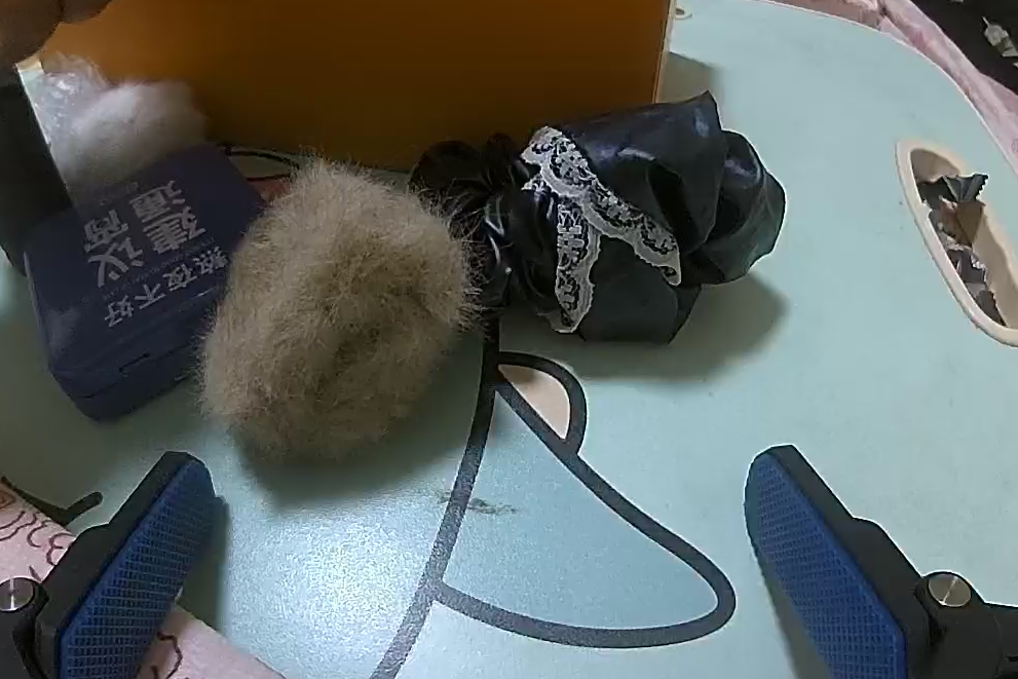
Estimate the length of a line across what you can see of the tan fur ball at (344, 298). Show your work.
Physical span ≈ 5.6 cm
Opposite edges: (252, 448), (410, 192)
Span in the image = √((410 − 252)² + (448 − 192)²) = 301 px
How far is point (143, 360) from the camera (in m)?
0.121
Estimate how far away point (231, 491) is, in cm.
11.6
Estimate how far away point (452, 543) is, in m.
0.109
